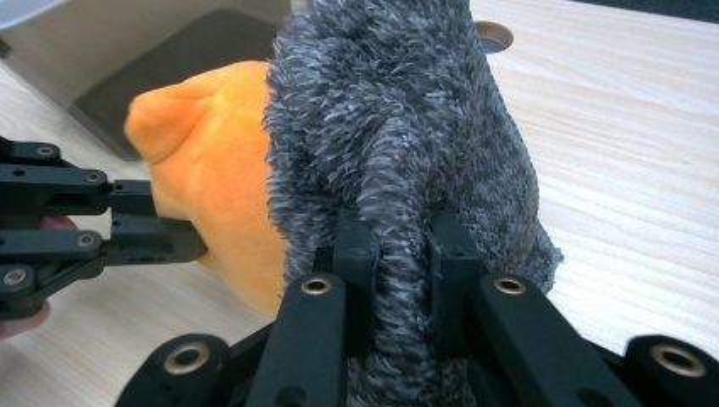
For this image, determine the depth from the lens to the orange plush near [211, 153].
Roughly 13.5 cm from the viewpoint.
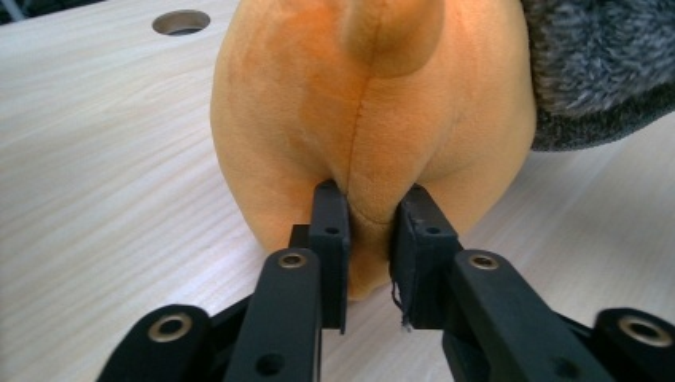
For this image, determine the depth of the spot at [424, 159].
Roughly 8.5 cm from the viewpoint.
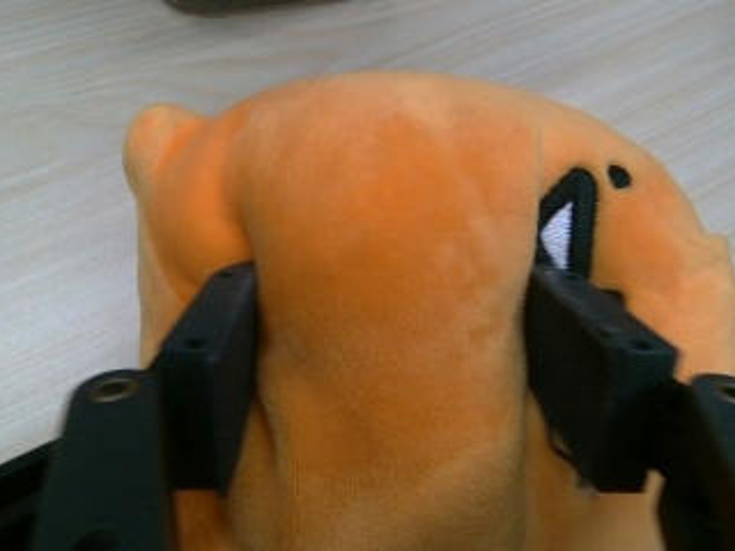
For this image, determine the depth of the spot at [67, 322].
Roughly 15.7 cm from the viewpoint.
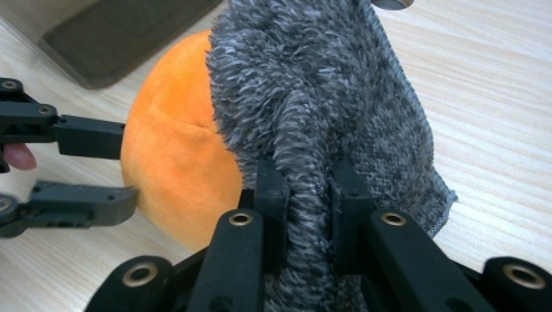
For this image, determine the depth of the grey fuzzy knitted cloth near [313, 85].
Roughly 9.1 cm from the viewpoint.
